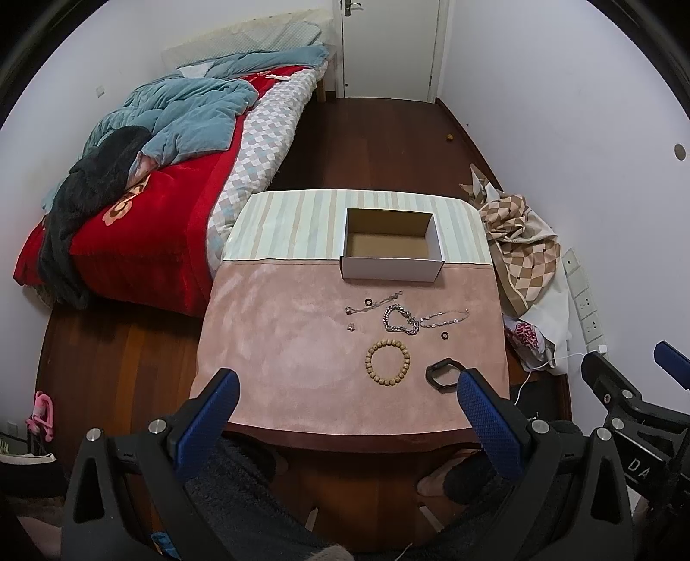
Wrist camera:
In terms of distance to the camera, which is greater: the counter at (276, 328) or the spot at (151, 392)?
Probably the spot at (151, 392).
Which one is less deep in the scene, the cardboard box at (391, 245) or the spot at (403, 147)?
The cardboard box at (391, 245) is in front.
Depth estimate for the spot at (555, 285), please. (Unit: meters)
I'd estimate 0.772m.
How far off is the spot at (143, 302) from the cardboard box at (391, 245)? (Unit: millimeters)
roughly 818mm
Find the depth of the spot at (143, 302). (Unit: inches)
Estimated at 27.9in.
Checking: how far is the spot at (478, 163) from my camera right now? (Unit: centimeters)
The depth is 142.5cm.
